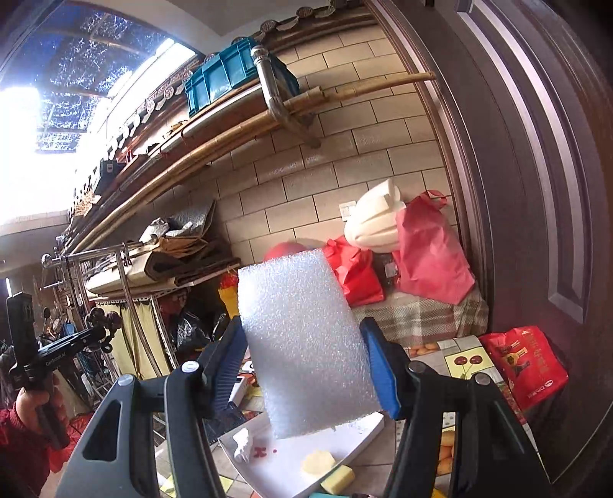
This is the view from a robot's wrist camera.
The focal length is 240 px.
Camera-to-surface at (312, 446) range in centimetres?
=> 39.7
hey which is further back, the white tray seen at (360, 433) or the white foam block seen at (307, 341)
=> white tray
quick check: the surface at (381, 146) or the surface at (156, 158) closer to cam?
=> surface at (156, 158)
